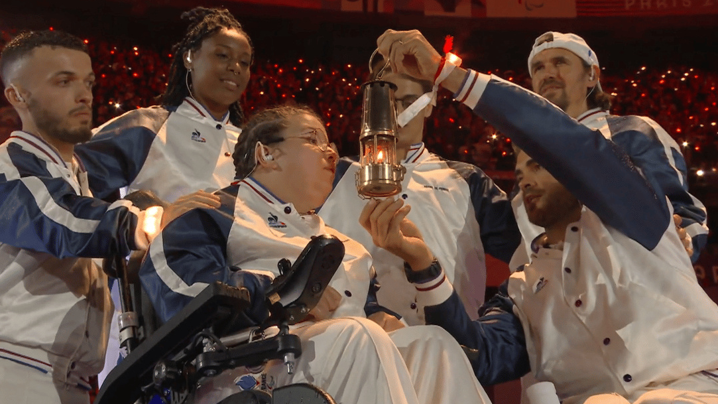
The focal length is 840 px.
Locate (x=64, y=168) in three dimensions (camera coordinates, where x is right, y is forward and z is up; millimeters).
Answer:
(-1063, 3006, 122)

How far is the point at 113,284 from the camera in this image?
3429 millimetres

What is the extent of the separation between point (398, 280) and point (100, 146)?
1.46 metres

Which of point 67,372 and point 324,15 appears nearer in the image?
point 67,372

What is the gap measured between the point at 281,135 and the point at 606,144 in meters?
1.11

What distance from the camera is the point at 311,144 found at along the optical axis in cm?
293

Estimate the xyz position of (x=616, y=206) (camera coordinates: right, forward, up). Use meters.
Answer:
(0.85, 2.79, -0.02)

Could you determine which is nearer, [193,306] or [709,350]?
[193,306]

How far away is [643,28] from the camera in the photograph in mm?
13351

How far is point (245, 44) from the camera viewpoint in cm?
405

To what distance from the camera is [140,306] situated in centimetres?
258

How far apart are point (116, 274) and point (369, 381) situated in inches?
38.2

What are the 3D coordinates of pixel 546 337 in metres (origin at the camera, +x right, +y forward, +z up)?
(0.67, 2.99, -0.48)

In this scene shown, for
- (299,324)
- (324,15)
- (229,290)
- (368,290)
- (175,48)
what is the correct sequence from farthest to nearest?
1. (324,15)
2. (175,48)
3. (368,290)
4. (299,324)
5. (229,290)

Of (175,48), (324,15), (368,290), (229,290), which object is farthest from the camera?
(324,15)

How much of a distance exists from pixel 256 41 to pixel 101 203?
11144mm

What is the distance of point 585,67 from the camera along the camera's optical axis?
142 inches

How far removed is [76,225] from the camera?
265 centimetres

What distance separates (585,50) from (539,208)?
34.3 inches

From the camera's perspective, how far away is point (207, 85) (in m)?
4.01

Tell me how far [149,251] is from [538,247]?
1487mm

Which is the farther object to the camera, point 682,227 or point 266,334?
point 682,227

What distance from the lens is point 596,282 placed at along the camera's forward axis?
2864 mm
